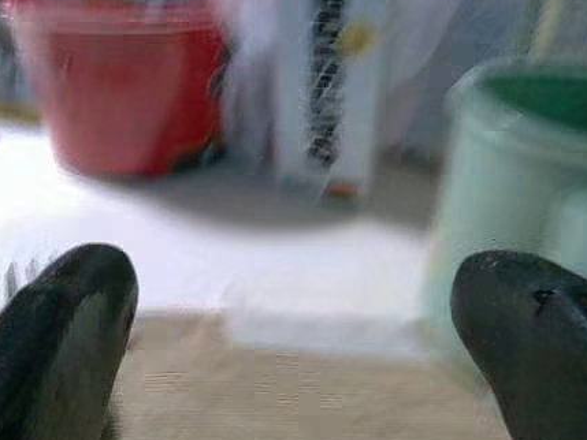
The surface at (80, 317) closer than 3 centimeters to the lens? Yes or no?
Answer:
no
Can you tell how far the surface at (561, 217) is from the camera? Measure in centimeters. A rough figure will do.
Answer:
From the lens, the surface at (561, 217) is about 13 centimeters away.
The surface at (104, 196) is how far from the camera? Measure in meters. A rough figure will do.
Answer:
Seen from the camera, the surface at (104, 196) lies at a depth of 0.27 meters.
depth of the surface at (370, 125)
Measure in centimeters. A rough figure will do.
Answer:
The range from the camera to the surface at (370, 125) is 25 centimeters.
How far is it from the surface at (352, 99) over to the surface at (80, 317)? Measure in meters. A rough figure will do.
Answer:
The Euclidean distance from the surface at (352, 99) to the surface at (80, 317) measures 0.19 meters.
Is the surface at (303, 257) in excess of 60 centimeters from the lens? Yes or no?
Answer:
no
